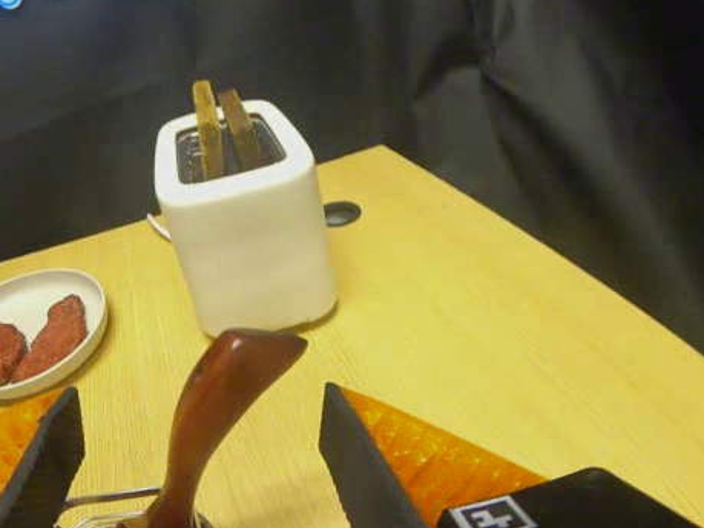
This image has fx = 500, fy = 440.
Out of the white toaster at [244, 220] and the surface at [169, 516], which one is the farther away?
white toaster at [244, 220]
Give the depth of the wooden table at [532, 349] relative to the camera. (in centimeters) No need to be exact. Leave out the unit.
36
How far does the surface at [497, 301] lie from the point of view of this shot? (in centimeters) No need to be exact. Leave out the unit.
41
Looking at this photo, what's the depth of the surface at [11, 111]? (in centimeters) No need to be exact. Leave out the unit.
50
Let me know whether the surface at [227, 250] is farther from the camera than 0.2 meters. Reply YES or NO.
YES
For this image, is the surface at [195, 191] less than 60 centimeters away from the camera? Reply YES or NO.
YES
